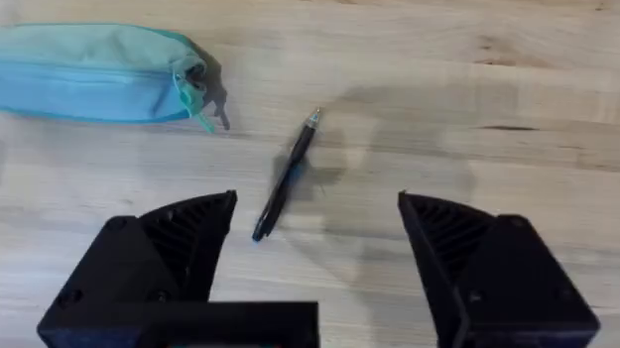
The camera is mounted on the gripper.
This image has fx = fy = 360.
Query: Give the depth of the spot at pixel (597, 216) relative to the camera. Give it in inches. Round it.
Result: Depth: 14in.
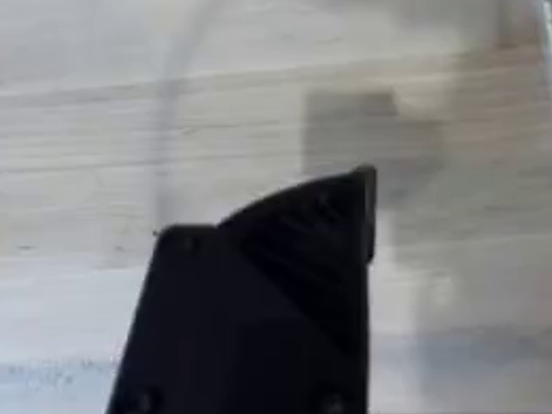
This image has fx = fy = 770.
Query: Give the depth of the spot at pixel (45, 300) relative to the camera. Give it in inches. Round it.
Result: Depth: 16in.
